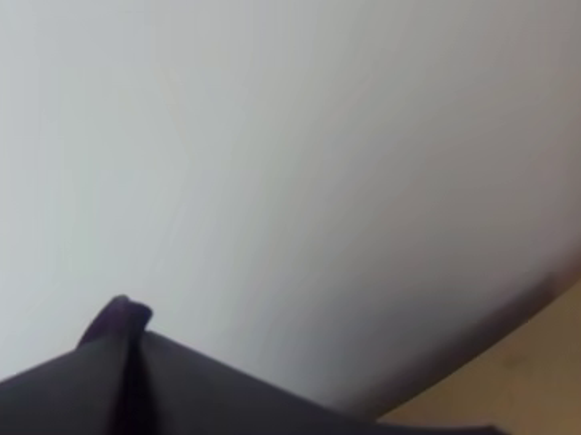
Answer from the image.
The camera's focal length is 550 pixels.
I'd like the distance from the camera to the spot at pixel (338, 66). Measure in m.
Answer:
0.541 metres
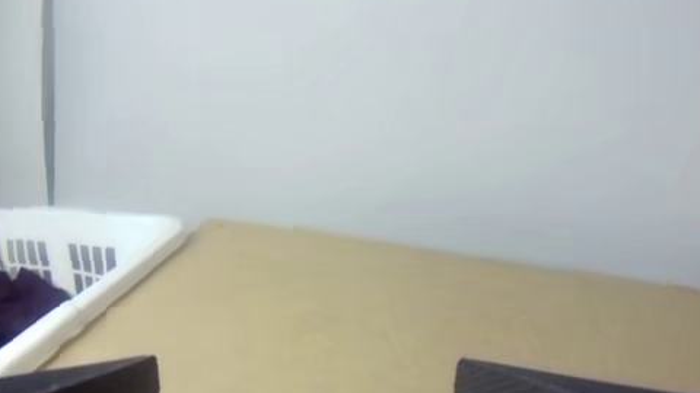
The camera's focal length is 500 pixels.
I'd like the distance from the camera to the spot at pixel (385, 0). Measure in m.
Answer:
0.613 metres
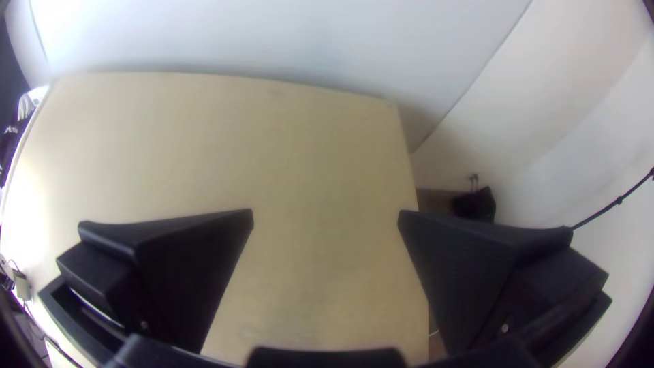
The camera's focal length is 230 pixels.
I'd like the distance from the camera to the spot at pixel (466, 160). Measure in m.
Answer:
1.071 metres
